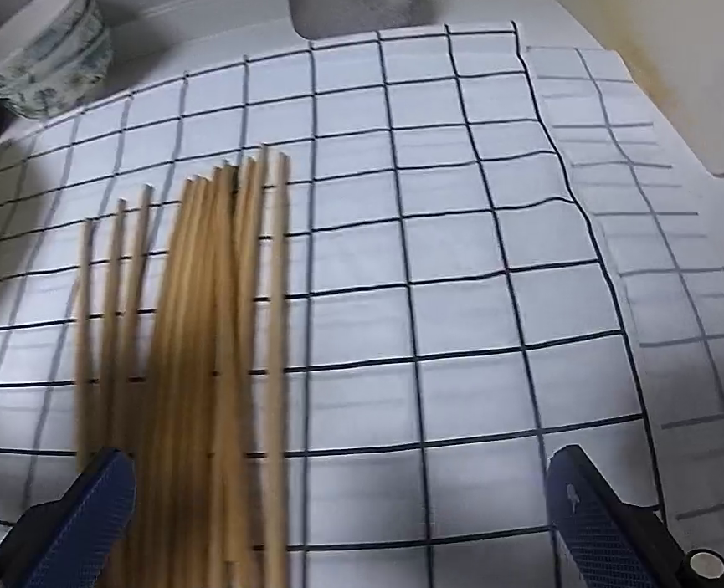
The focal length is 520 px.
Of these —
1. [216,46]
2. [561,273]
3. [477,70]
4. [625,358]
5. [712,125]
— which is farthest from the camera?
[216,46]

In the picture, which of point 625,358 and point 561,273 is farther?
point 561,273

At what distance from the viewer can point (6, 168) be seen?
0.35m

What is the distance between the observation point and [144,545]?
0.597ft

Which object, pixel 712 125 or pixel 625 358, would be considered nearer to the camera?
pixel 625 358

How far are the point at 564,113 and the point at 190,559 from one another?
32.1 centimetres

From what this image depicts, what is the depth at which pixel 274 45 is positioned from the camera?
0.40 meters

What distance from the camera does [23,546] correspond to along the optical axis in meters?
0.07

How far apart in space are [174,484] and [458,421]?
0.12 meters

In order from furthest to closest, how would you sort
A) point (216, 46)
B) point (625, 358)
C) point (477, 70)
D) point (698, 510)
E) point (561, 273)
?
point (216, 46) → point (477, 70) → point (561, 273) → point (625, 358) → point (698, 510)

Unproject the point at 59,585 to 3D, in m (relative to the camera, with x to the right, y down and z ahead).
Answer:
(-0.053, 0.050, 0.068)

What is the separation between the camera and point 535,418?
0.20 metres

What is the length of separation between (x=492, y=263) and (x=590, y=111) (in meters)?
0.15

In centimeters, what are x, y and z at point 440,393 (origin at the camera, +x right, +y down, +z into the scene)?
(3.3, 4.1, 21.0)

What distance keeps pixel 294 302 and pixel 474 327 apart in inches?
3.37

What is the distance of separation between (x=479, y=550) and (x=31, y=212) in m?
0.36

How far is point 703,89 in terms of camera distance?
24.7 cm

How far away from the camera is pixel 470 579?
0.538 ft

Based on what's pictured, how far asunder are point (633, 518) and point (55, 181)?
15.55 inches

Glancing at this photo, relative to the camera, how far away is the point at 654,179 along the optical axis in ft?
0.86

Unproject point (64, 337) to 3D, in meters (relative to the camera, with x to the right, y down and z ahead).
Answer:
(-0.164, 0.022, 0.251)

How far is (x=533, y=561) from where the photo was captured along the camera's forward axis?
0.16 m

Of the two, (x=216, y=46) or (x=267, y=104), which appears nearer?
(x=267, y=104)
